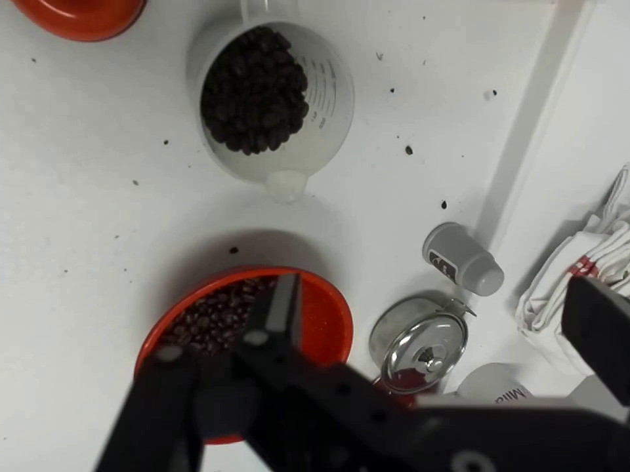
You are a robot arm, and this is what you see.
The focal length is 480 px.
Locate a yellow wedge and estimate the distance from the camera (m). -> I don't see a yellow wedge.
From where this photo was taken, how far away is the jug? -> 0.278 m or so.
